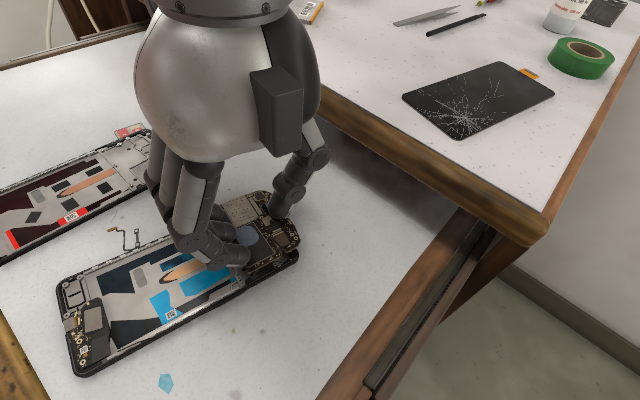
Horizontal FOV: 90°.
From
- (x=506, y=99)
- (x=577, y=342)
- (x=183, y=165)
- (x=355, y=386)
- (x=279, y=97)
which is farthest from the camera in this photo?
(x=577, y=342)

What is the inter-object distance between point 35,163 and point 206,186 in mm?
256

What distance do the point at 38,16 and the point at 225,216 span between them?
1799 millimetres

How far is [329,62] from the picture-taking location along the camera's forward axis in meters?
0.333

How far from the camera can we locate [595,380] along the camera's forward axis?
3.157 ft

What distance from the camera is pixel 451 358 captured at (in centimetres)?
96.0

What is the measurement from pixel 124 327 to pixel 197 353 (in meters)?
0.053

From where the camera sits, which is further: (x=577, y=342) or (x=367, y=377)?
(x=577, y=342)

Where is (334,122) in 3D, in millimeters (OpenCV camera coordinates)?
(14, -72, 302)

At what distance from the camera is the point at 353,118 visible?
0.930 feet

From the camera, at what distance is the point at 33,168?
0.297 meters

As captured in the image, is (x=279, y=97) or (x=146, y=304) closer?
(x=279, y=97)

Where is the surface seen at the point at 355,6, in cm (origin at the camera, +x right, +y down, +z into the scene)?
(4.8, -25.9, 43.3)

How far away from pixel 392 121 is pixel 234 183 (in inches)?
6.19

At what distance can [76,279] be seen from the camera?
9.25 inches

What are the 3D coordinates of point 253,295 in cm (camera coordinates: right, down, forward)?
(-5.0, 7.2, 24.4)

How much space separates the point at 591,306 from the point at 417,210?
1033 millimetres

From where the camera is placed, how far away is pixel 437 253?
0.943 feet

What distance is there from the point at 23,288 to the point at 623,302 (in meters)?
1.276

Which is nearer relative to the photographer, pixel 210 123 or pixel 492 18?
pixel 210 123

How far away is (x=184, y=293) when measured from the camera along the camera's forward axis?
0.777ft

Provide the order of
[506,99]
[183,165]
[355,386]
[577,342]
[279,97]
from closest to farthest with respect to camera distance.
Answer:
[279,97], [183,165], [355,386], [506,99], [577,342]

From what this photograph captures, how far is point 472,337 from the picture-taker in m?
1.006
